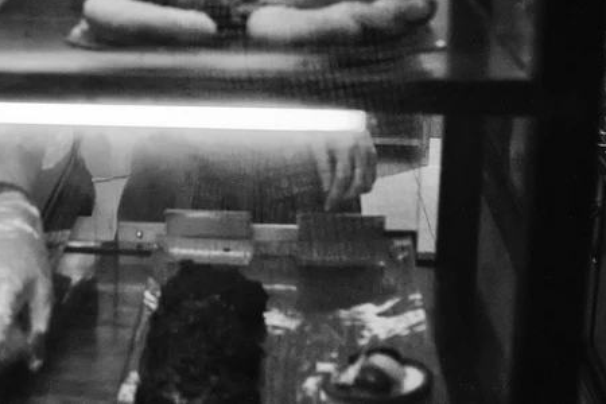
Is the baked bread roll at [340, 22] out past 0.84 meters from the camera? Return JSON. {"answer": true}
Determine whether pixel [375, 62] or pixel [125, 278] is closer to the camera. Return JSON. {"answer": "pixel [375, 62]"}
Is it pixel [291, 144] or pixel [533, 251] that's closer to the camera? Return JSON. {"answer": "pixel [533, 251]"}
Give me the direct distance from pixel [291, 144] to pixel [375, 62]. Answer in m. A rough figure will do. Return JSON. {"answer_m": 0.4}
